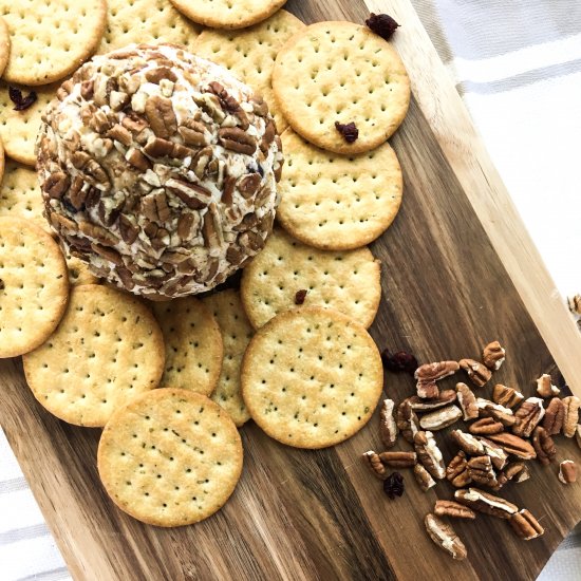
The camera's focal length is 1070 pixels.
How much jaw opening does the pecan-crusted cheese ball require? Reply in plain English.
It's about 95 millimetres across.

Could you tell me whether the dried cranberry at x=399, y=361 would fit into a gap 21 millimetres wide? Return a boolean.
true

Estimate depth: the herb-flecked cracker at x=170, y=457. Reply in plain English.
463 millimetres from the camera.

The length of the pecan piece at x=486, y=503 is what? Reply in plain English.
28 millimetres, roughly.

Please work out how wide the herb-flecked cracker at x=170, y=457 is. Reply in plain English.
Around 62 millimetres, I'd say.

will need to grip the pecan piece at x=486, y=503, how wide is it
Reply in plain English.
The pecan piece at x=486, y=503: about 8 millimetres.

